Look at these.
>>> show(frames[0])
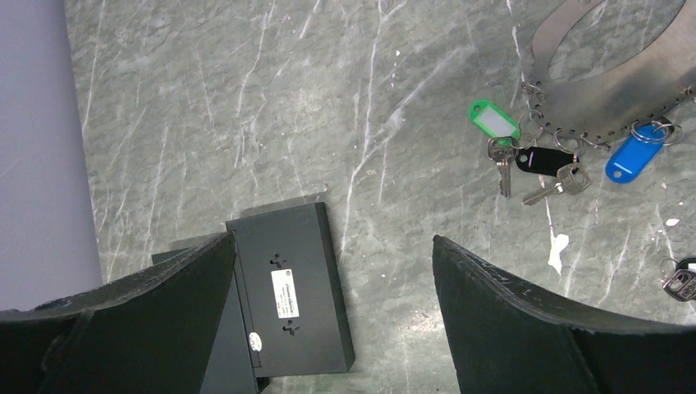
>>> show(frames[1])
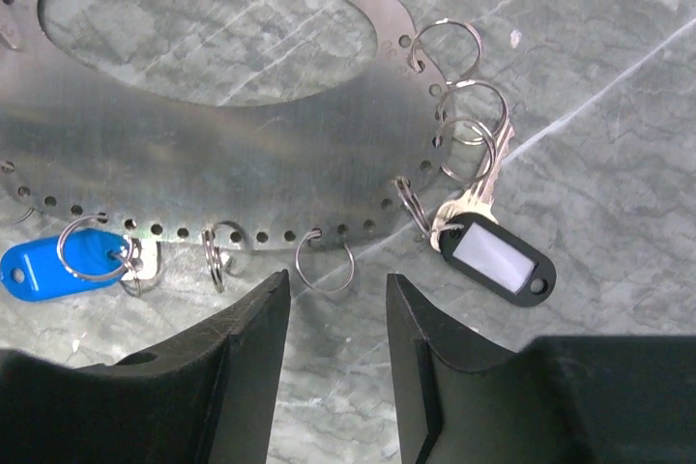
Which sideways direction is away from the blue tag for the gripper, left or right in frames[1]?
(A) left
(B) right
B

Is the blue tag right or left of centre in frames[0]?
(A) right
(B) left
A

